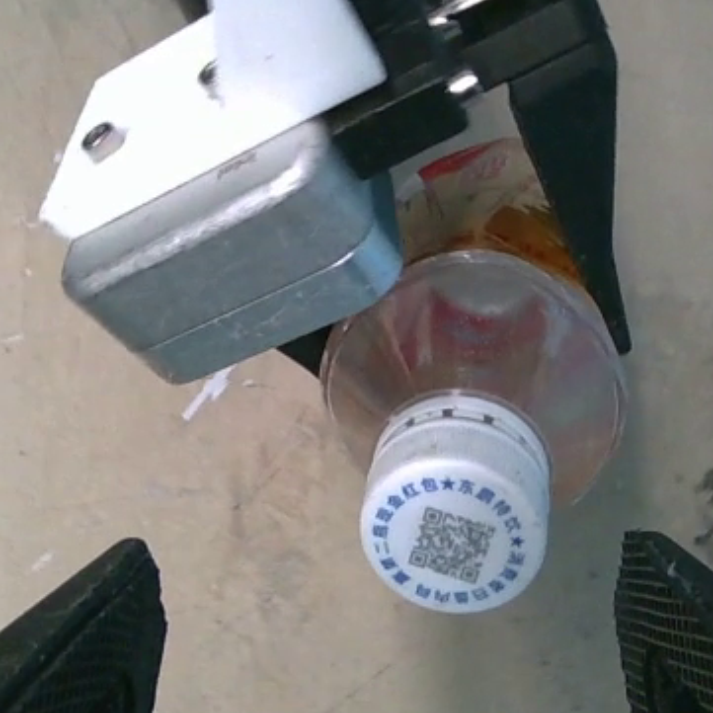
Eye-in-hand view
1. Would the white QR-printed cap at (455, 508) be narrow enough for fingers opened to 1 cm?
no
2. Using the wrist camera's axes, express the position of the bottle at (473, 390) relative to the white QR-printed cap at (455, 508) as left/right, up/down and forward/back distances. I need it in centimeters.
0.4 cm to the right; 1.7 cm up; 1.5 cm forward
